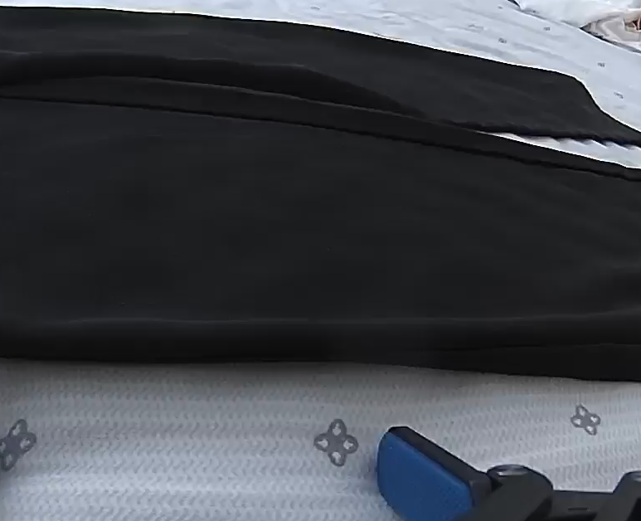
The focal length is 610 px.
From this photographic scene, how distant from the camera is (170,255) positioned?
20.8 cm

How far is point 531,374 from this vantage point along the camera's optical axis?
0.650 ft

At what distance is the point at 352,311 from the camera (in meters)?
0.205

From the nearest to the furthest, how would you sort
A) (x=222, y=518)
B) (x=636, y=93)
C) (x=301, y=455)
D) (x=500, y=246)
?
(x=222, y=518) → (x=301, y=455) → (x=500, y=246) → (x=636, y=93)

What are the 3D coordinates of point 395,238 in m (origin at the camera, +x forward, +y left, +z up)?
(0.254, -0.031, 0.009)

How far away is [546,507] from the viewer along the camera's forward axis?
0.083 meters

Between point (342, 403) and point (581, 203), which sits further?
point (581, 203)

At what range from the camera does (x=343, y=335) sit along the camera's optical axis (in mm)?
186

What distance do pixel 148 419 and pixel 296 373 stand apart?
46 mm

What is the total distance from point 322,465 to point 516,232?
0.572 feet

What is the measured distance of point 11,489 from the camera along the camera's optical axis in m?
0.122

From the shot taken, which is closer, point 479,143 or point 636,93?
point 479,143

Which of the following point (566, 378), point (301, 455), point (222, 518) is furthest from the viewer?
point (566, 378)

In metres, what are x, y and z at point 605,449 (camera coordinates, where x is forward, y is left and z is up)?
(0.174, -0.092, -0.057)

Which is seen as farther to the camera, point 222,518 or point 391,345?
point 391,345

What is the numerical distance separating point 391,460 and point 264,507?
3.2 cm

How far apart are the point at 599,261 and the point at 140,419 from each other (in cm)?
22.8

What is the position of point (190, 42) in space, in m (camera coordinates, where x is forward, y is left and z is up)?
(0.427, 0.090, 0.160)

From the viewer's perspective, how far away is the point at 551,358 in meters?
0.202

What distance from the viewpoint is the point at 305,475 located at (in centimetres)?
14.9

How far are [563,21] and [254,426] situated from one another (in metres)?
1.147

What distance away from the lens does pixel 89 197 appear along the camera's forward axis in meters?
0.227

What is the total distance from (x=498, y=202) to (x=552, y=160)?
98 mm
